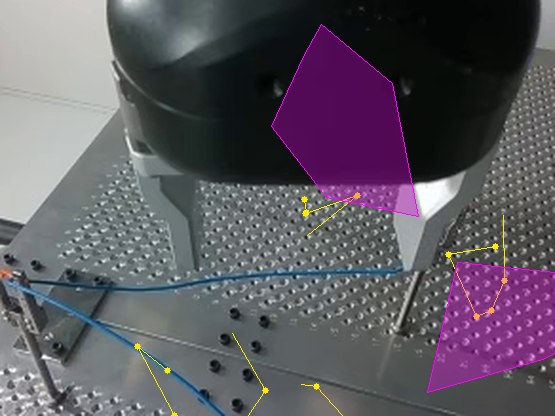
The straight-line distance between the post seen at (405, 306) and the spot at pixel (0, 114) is 70.5 inches.
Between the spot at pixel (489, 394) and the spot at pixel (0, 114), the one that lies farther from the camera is the spot at pixel (0, 114).
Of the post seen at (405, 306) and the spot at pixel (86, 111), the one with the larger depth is the spot at pixel (86, 111).
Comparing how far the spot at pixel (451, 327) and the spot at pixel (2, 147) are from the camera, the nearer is the spot at pixel (451, 327).
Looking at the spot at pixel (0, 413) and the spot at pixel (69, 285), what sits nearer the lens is the spot at pixel (0, 413).
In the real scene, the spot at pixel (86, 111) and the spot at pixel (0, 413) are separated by 64.8 inches, point to point.
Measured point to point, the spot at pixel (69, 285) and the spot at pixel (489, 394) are 15.6 inches apart.
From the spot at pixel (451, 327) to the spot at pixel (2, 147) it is 65.1 inches.
